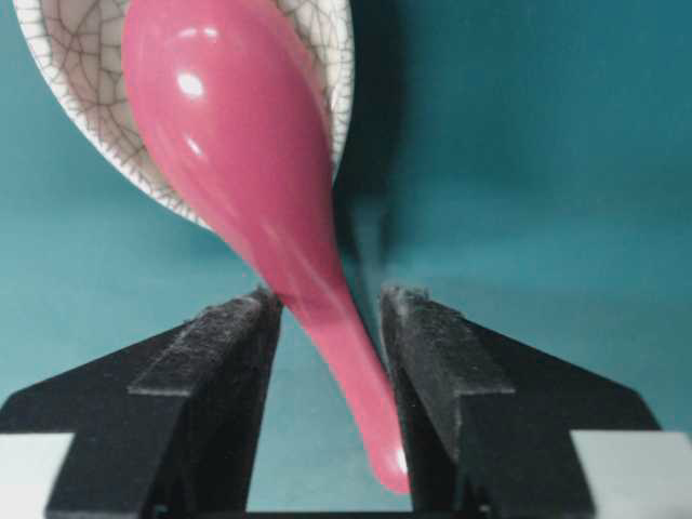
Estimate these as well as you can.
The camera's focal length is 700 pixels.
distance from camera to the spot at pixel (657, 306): 7.6 in
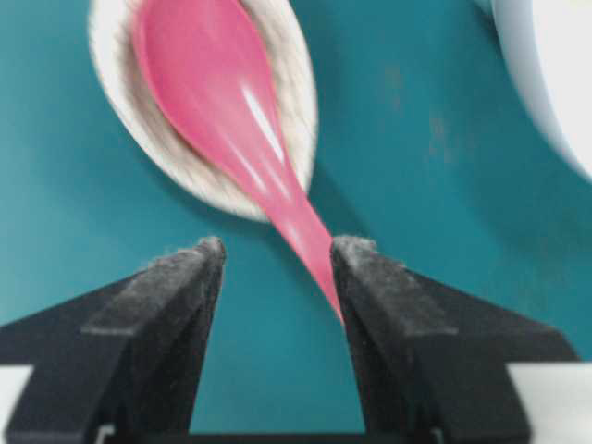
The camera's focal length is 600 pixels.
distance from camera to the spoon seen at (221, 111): 7.3 in
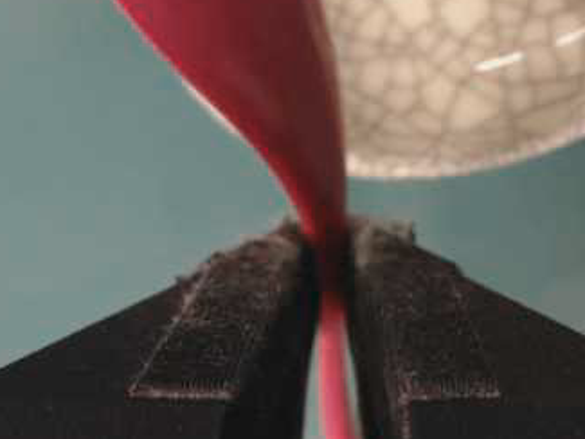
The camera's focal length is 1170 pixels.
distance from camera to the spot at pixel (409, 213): 8.6 in
